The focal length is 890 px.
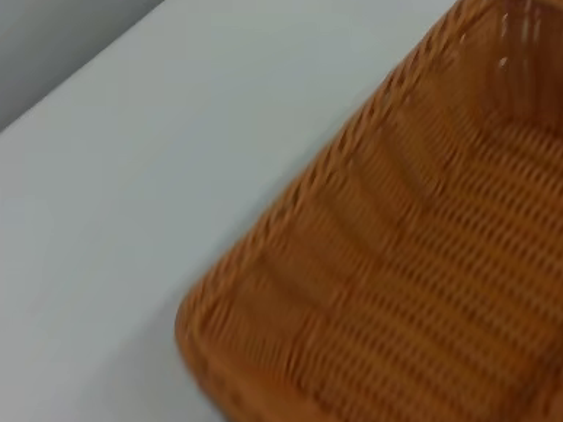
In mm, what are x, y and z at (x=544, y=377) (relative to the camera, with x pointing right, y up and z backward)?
(144, -91, -489)

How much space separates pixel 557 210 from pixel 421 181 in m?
0.084

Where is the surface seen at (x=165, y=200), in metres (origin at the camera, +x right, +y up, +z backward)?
(-0.088, 0.008, -0.676)

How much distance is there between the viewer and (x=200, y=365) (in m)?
0.442

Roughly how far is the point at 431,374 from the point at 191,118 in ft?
1.021

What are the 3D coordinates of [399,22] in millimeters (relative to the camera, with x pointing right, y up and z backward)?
(95, 153, -715)

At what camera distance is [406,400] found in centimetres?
49.4

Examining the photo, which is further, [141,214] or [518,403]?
[141,214]

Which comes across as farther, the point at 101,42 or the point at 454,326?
the point at 101,42

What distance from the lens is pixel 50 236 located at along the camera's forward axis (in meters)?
0.690

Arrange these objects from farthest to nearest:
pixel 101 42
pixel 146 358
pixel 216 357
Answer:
pixel 101 42 → pixel 146 358 → pixel 216 357

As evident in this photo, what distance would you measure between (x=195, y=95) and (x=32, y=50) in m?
0.201

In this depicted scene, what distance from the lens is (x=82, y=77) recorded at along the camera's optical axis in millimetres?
775

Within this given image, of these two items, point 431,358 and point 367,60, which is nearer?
point 431,358

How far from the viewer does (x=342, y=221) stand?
20.22 inches

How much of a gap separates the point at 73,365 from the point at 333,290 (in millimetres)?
213

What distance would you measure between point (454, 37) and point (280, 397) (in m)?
0.234

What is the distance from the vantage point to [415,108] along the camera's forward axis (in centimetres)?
52.4

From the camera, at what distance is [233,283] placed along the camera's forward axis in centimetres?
47.1

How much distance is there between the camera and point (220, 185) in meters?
0.670

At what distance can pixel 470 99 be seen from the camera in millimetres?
550

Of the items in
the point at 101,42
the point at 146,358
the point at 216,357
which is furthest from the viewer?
the point at 101,42

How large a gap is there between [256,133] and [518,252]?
24.4 centimetres
